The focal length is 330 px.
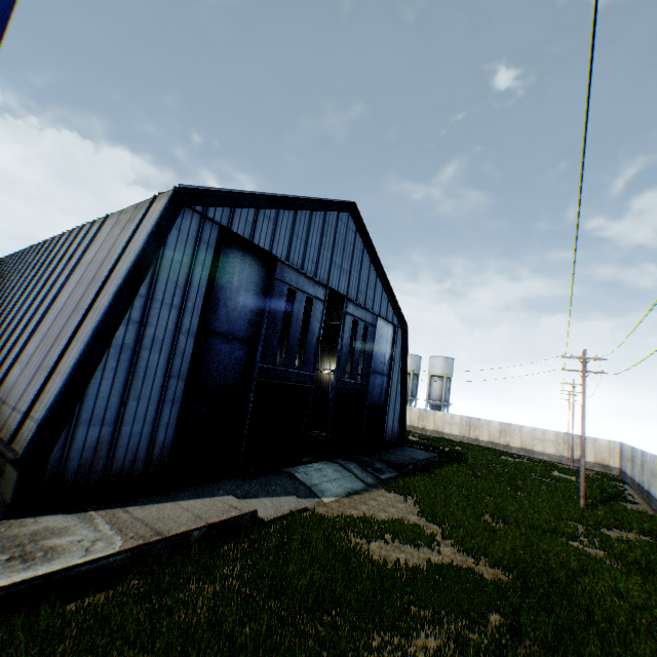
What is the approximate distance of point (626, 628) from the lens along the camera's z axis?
8.34m

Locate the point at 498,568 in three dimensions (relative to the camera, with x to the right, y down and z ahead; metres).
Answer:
(5.84, 8.24, 11.30)

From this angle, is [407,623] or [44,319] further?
[44,319]

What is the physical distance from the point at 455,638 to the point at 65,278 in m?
18.6

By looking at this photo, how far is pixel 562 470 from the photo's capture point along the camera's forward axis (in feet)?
111

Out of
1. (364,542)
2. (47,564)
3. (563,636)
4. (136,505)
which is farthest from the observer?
(364,542)

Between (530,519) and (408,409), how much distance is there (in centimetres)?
3563

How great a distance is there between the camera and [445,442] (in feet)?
142

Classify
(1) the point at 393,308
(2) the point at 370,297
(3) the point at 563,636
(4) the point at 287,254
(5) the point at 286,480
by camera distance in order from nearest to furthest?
(3) the point at 563,636, (5) the point at 286,480, (4) the point at 287,254, (2) the point at 370,297, (1) the point at 393,308

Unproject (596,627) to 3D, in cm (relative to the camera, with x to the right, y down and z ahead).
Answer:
(686, 764, 839)

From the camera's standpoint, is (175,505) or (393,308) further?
(393,308)

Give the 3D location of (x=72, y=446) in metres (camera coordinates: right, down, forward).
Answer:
(-7.75, 3.56, 9.95)

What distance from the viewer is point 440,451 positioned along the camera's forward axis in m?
33.9

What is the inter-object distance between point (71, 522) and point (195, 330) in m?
6.93

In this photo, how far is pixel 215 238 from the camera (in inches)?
545

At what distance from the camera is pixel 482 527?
46.6 ft

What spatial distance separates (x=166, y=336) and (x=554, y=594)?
1487 cm

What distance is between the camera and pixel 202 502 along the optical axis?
1139cm

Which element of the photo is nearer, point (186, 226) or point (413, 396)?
point (186, 226)

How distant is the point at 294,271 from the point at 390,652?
590 inches

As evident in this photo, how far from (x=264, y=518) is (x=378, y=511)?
5818 mm

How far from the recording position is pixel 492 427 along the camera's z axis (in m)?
44.0

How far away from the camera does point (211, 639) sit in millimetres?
5828
